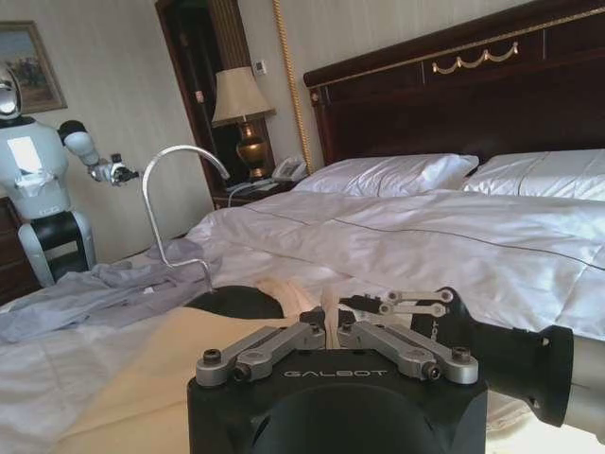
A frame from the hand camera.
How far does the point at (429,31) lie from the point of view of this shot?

1.6m from the camera.

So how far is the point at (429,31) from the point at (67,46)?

My estimate is 2.7m.

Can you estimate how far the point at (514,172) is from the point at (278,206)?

~0.9m

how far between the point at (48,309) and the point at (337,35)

The distance is about 1.8m.

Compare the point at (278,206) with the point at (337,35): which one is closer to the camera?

the point at (278,206)

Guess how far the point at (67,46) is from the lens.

Estimated at 2.8m.

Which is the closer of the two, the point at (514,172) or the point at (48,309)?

The point at (48,309) is the nearer one.

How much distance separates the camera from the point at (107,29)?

3.0m from the camera.

